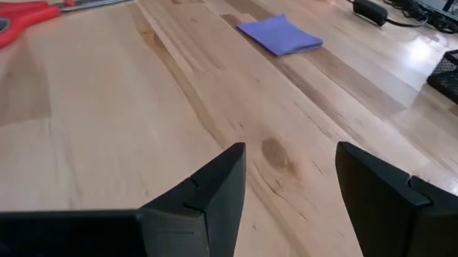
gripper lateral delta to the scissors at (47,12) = Left by 21.9 cm.
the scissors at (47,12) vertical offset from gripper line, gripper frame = Up by 5.0 cm.
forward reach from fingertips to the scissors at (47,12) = 16.9 cm.
